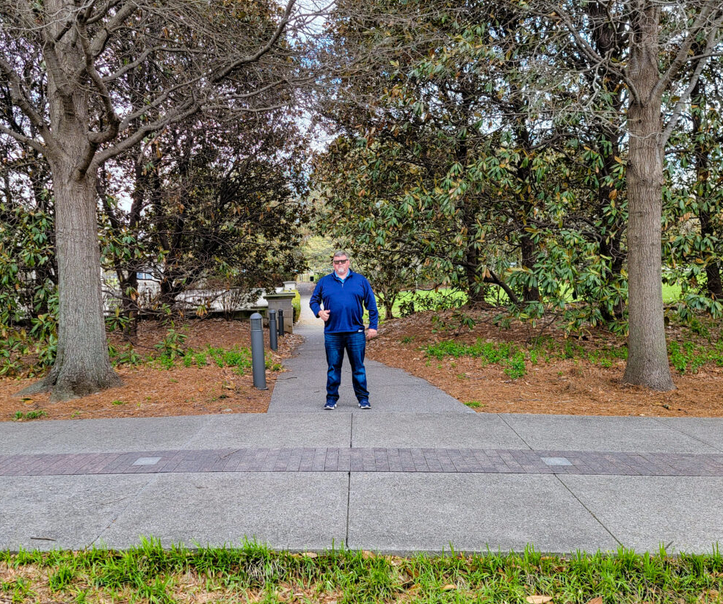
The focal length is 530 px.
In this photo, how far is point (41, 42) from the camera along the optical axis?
764 cm

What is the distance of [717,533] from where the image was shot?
10.8 ft

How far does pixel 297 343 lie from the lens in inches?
603

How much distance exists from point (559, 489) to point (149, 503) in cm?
297

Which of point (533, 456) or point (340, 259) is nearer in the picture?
point (533, 456)

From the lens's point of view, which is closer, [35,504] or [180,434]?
[35,504]

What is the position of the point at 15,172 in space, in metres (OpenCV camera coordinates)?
(-7.05, -2.65, 10.64)

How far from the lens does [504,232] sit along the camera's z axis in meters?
10.1

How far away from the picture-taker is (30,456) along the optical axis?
4.76 meters

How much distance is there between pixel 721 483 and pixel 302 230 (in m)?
14.5

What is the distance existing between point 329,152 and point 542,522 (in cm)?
982

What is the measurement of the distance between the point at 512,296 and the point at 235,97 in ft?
22.0

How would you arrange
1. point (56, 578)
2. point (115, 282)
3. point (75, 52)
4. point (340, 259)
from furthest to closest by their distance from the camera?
point (115, 282)
point (75, 52)
point (340, 259)
point (56, 578)

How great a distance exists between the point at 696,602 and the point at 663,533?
56 cm

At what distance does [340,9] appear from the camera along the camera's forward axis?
7.51 m

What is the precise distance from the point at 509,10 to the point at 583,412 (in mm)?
7112

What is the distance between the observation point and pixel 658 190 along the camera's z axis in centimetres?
702

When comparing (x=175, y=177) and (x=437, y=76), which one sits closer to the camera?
(x=437, y=76)

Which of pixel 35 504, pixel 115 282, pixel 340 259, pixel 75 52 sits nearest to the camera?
pixel 35 504

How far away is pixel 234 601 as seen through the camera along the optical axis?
277 centimetres

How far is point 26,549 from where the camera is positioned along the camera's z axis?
122 inches

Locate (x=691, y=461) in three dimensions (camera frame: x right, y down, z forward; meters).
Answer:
(2.82, 1.36, 4.53)

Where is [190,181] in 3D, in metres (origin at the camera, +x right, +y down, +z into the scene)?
(-3.93, -2.76, 12.02)
